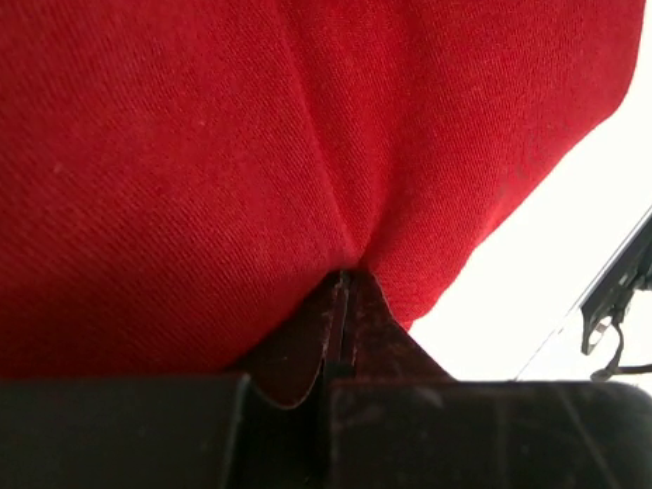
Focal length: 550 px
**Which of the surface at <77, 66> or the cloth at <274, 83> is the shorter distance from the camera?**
The surface at <77, 66>

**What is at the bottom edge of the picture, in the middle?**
It is the dark gripper, with its jaw tips pointing up.

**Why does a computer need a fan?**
A fan moves air over the warm parts so the computer doesn't overheat.

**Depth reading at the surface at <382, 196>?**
13.3 cm

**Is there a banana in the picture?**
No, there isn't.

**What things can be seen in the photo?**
Red fabric, dark gripper jaws, a white surface, a black object with a cable

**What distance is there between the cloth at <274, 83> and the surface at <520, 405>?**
8.4 cm

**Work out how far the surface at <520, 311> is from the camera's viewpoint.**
29.4 cm

